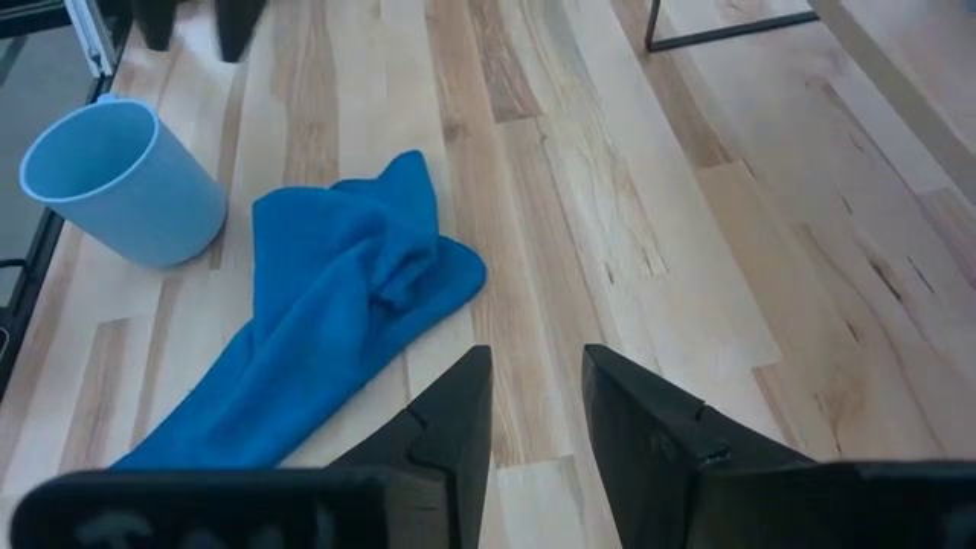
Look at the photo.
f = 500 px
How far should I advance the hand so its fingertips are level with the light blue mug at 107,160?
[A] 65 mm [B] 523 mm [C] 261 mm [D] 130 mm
C
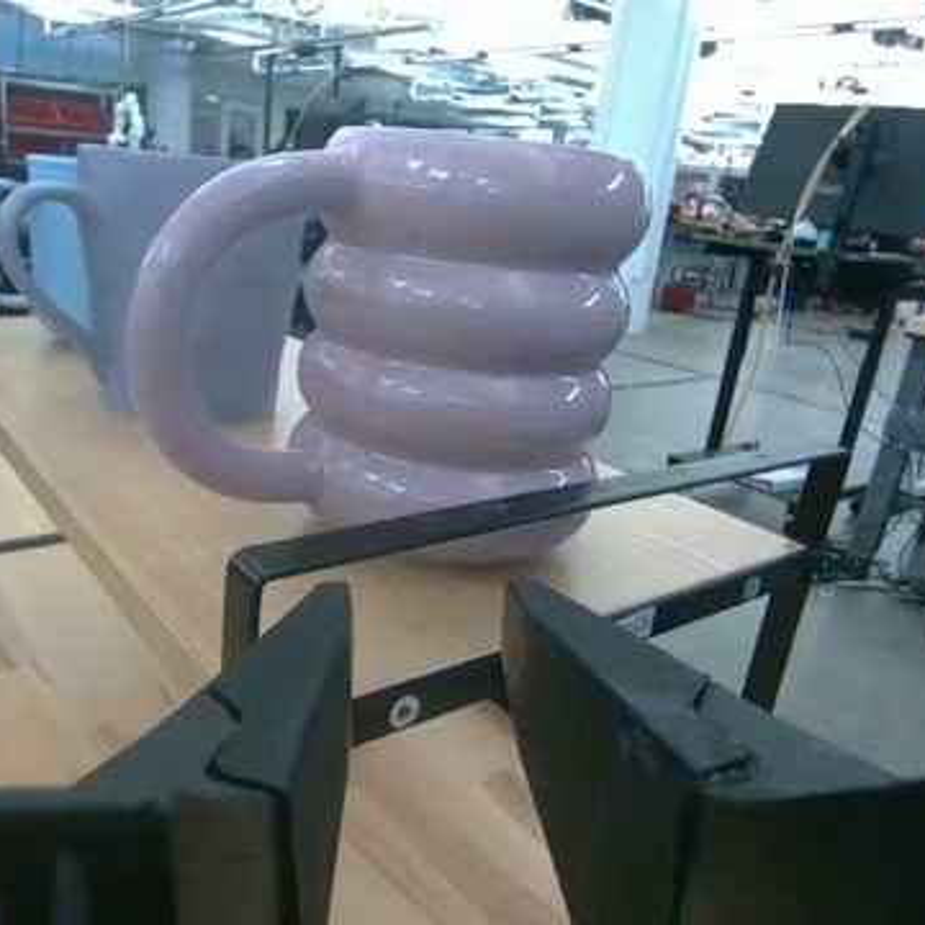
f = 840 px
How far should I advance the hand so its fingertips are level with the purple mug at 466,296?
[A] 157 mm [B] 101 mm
B
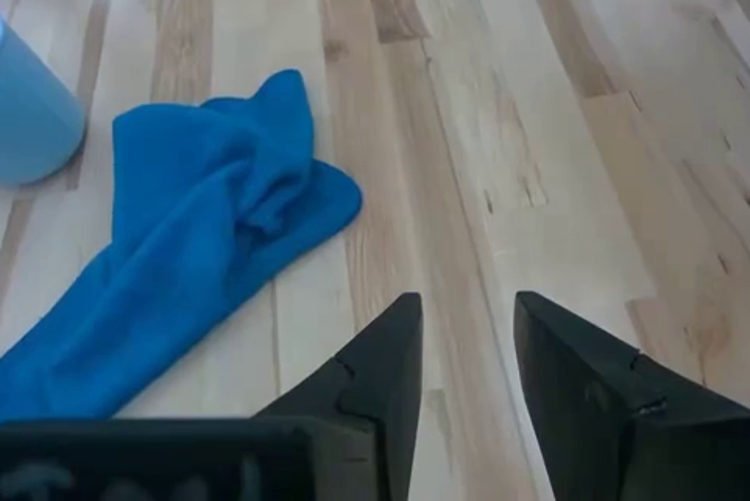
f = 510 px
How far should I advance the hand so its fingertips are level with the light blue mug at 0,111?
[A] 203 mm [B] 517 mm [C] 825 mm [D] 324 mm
A
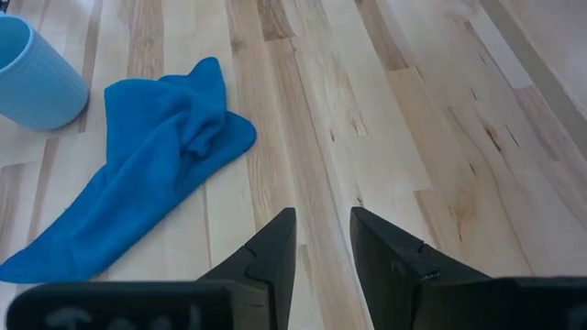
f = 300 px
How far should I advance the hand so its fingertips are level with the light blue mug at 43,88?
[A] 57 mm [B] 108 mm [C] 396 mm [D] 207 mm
D
